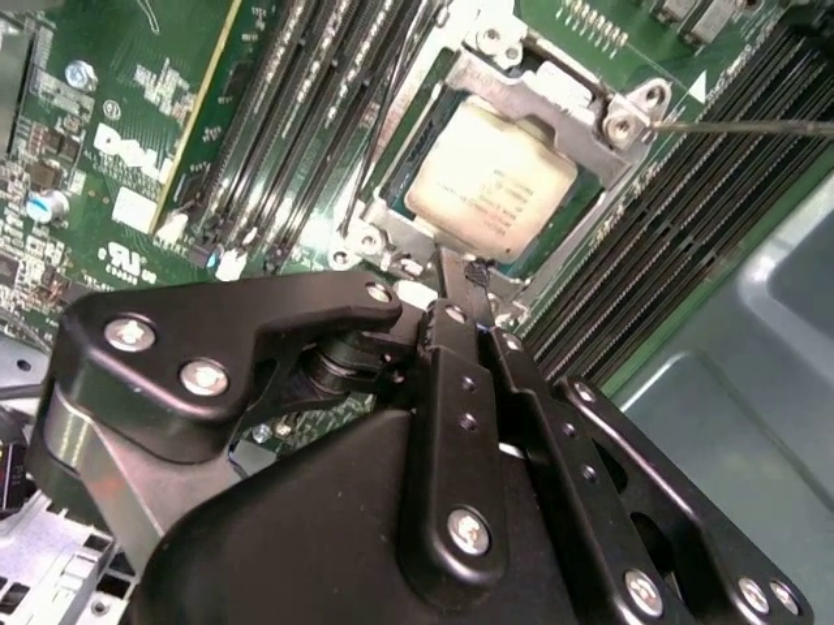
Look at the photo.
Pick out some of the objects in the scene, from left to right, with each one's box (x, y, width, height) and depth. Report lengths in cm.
green motherboard: [0, 0, 790, 345]; 16.1 cm
green circuit board card: [0, 0, 783, 344]; 15.6 cm
silver cylindrical capacitor: [25, 190, 44, 34]; 16.2 cm
black memory slot: [199, 0, 122, 229]; 14.5 cm
black memory slot: [220, 0, 141, 247]; 15.0 cm
black memory slot: [259, 1, 161, 258]; 17.1 cm
black memory slot: [525, 22, 309, 361]; 16.6 cm

